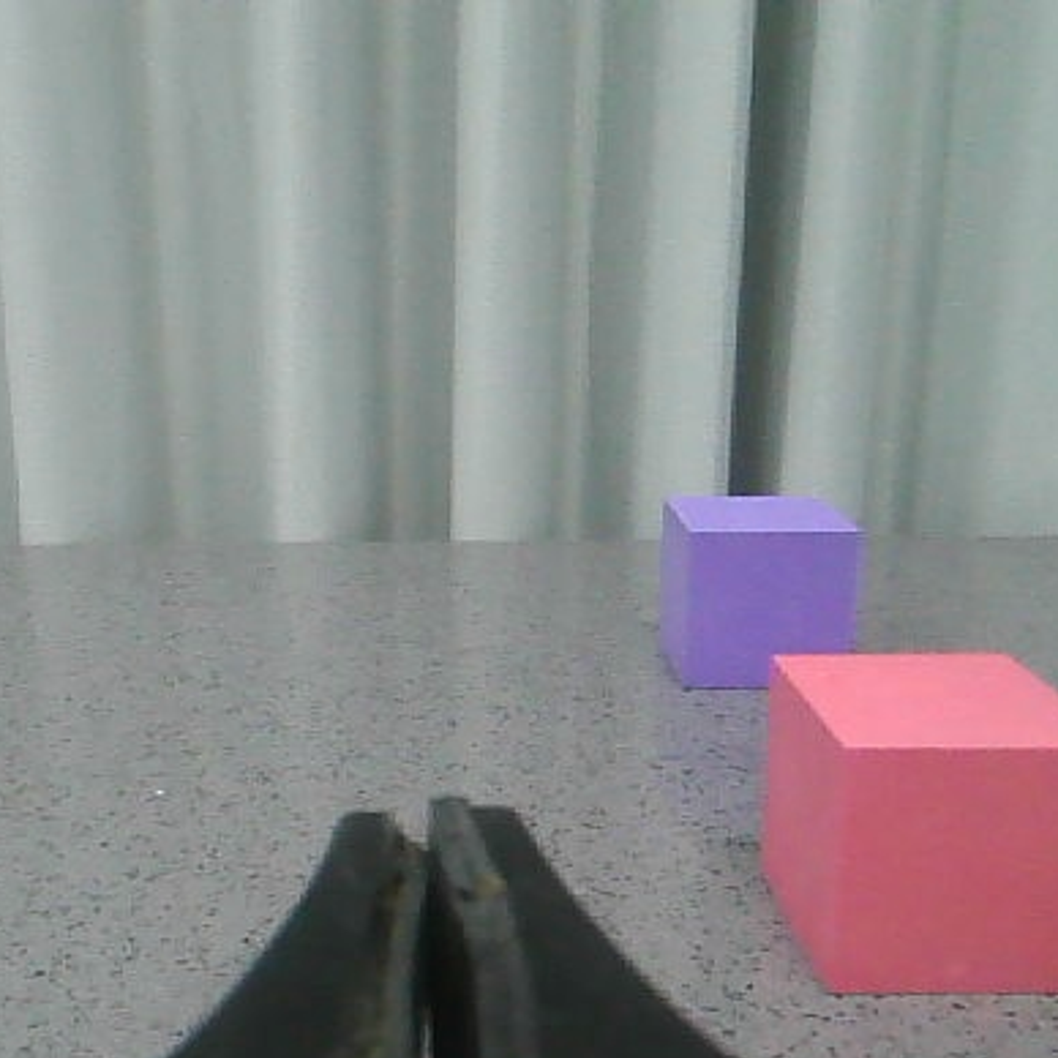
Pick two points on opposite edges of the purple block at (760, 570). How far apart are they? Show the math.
True size ≈ 7.4 cm
Endpoints: (760, 497), (760, 685)
Size in the image = 685 - 497 = 188 px
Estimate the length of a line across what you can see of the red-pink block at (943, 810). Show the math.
True size ≈ 8.2 cm
Endpoints: (943, 655), (943, 991)
Size in the image = 991 - 655 = 336 px
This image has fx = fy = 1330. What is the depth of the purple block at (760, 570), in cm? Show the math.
Distance from the camera = focal length · true size / size in the image = 1330 · 7.4 / 188 = 52.4 cm
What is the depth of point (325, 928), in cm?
9.6
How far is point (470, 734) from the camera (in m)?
0.46
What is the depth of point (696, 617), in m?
0.49
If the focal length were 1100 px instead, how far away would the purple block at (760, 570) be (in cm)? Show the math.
Distance from the camera = focal length · true size / size in the image = 1100 · 7.4 / 188 = 43.3 cm
